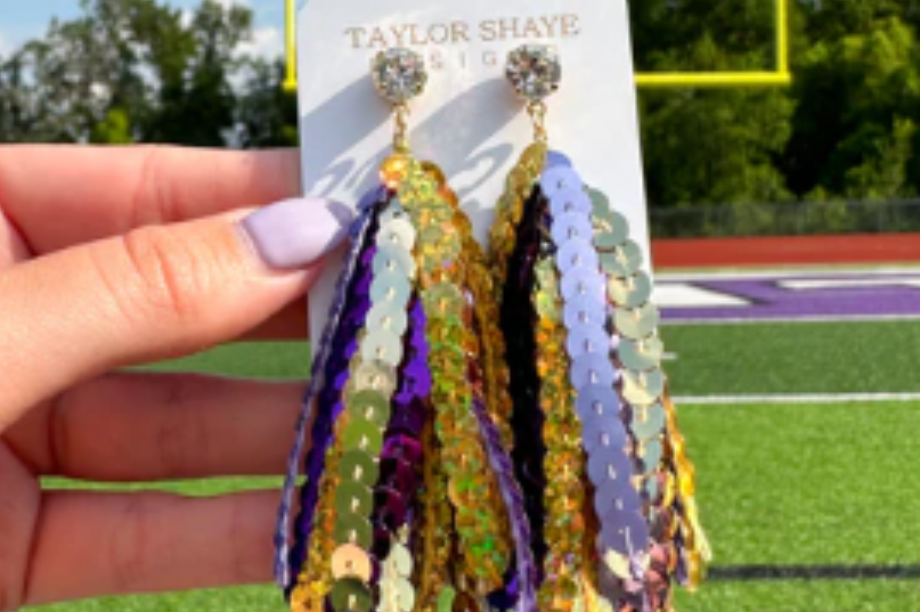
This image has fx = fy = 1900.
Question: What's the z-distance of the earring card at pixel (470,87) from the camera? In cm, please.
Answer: It's about 28.7cm away.

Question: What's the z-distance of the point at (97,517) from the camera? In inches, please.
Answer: That's 13.3in.

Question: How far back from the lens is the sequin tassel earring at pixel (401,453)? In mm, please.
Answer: Approximately 273mm.

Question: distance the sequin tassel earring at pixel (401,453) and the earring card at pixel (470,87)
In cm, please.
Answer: roughly 5.6cm

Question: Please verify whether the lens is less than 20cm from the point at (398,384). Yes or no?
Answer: no

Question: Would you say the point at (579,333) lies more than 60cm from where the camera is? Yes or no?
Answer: no

